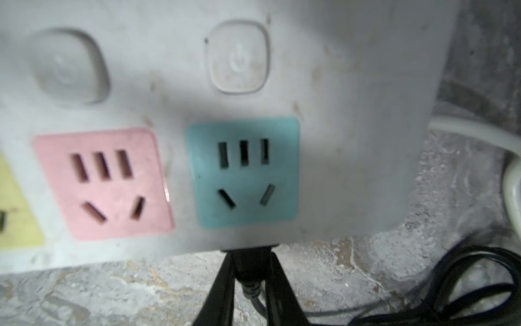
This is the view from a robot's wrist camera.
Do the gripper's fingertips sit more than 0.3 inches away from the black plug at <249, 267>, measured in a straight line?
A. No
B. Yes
B
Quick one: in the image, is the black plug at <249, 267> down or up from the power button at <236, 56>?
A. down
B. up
A
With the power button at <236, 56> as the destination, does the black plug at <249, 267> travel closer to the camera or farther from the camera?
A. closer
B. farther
A
